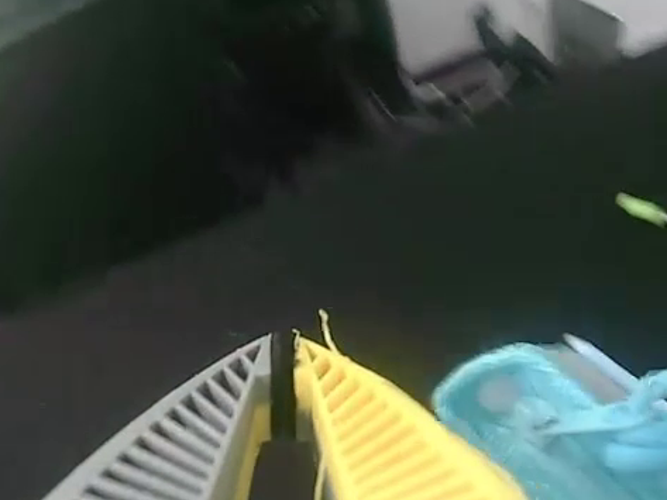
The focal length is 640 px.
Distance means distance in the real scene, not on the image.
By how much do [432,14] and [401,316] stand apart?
49.76 inches

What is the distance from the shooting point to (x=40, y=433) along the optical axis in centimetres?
48.4

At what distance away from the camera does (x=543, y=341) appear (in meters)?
0.402

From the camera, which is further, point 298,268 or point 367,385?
point 298,268

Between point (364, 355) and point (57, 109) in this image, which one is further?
point (57, 109)

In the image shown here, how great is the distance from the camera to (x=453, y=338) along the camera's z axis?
0.425 meters

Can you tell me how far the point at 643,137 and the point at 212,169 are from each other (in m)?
0.518

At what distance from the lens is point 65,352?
0.536 m

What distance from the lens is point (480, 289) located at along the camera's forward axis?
447 mm

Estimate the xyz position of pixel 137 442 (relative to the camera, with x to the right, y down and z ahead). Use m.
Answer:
(-0.028, 0.028, 0.094)

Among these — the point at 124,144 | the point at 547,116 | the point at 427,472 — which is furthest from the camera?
the point at 124,144

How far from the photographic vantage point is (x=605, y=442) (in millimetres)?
146

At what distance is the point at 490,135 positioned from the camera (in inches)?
22.09

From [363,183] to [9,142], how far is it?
1.459 ft

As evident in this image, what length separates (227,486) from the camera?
0.095 meters

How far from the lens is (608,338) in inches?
15.36

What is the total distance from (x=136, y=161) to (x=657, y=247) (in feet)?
1.961

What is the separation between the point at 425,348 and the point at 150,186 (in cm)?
51.1

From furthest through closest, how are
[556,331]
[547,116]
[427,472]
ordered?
[547,116], [556,331], [427,472]

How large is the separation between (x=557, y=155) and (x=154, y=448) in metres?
0.482

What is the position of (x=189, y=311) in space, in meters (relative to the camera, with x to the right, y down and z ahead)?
(-0.117, 0.050, 0.523)

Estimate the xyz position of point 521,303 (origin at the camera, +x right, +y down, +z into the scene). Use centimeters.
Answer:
(12.5, 3.6, 42.8)

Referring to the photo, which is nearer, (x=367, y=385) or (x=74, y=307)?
(x=367, y=385)
